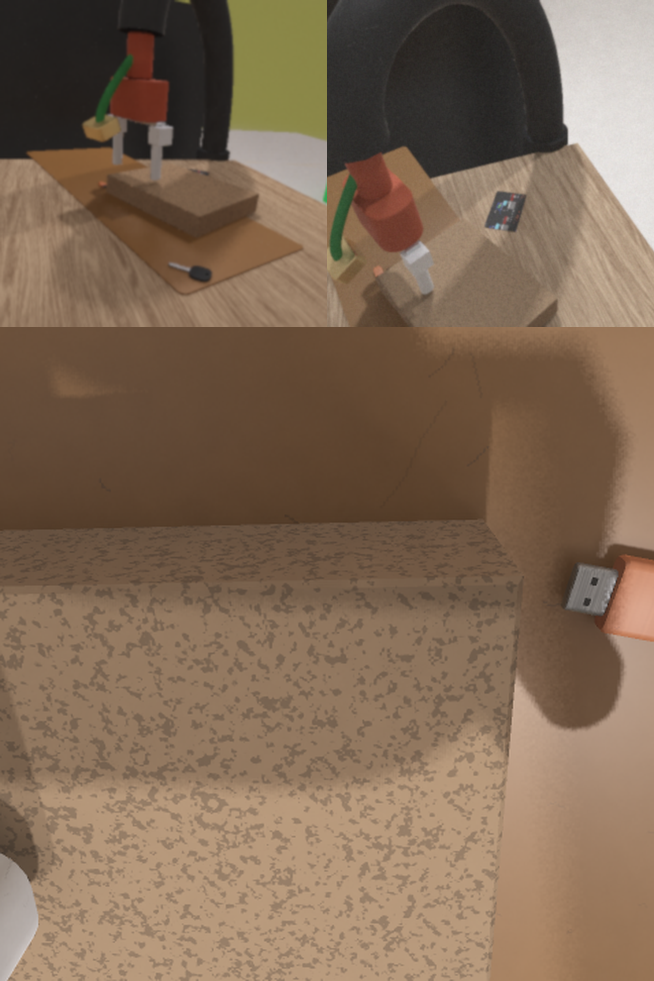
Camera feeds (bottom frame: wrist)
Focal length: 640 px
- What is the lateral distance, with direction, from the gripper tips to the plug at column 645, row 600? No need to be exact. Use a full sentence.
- Taken left-right from the claw, the plug at column 645, row 600 is located 5cm right.
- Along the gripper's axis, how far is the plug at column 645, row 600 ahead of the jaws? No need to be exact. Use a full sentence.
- Depth-wise, along the approach, the plug at column 645, row 600 lies in front of the fingers by 3cm.
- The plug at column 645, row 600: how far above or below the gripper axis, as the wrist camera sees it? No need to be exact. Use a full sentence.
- Looking through the wrist camera, the vertical separation between the gripper's forward line and the plug at column 645, row 600 is 3cm up.
